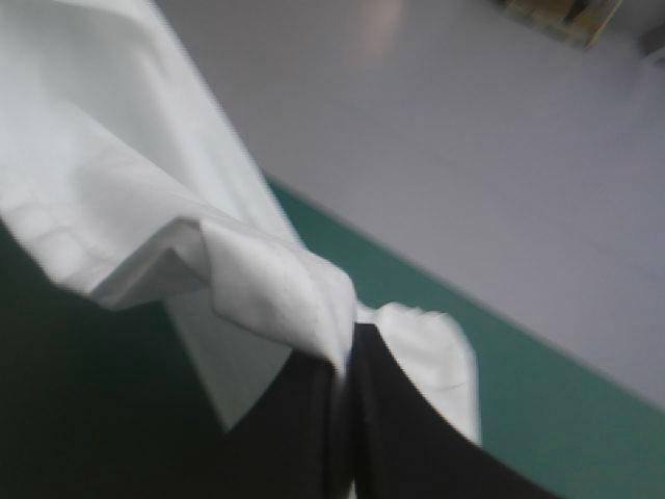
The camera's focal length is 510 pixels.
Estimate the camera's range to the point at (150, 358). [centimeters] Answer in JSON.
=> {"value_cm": 48.7}
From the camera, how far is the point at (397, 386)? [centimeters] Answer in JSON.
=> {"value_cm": 8.9}
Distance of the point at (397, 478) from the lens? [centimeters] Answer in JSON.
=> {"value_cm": 6.2}
